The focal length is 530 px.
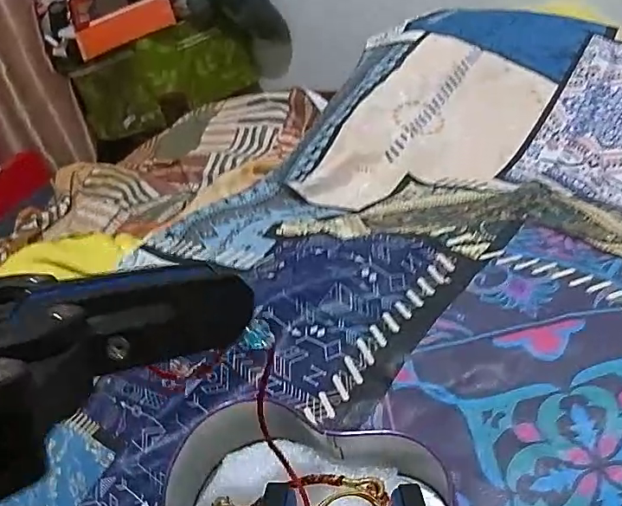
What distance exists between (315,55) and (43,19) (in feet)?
3.03

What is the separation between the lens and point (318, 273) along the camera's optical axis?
27.3 cm

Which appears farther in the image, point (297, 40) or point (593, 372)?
point (297, 40)

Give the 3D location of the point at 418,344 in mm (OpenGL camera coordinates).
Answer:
(47, -39, -228)

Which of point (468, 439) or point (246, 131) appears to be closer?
point (468, 439)

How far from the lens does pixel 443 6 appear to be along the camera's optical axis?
1.32m

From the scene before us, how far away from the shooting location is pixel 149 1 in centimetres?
133.9

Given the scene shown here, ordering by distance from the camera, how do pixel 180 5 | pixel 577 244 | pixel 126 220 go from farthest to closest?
pixel 180 5 → pixel 126 220 → pixel 577 244

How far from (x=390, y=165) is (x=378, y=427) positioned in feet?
1.08

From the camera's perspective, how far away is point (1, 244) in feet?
2.76

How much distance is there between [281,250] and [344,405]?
14.8 centimetres

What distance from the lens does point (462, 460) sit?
0.18 m

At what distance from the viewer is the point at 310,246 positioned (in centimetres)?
31.0

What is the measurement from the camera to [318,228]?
0.35 metres

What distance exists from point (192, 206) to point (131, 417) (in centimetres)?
32.7

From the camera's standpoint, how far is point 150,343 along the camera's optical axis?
0.11 meters

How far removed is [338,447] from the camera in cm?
17.9

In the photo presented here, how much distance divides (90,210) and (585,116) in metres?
0.71

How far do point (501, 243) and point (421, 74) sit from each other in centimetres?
34.5

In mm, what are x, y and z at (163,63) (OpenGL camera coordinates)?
(-421, 561, -1443)

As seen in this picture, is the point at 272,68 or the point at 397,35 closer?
the point at 397,35

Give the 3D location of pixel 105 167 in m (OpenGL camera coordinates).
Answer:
(-0.385, 0.174, -0.957)

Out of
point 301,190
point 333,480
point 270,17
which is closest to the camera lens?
point 333,480
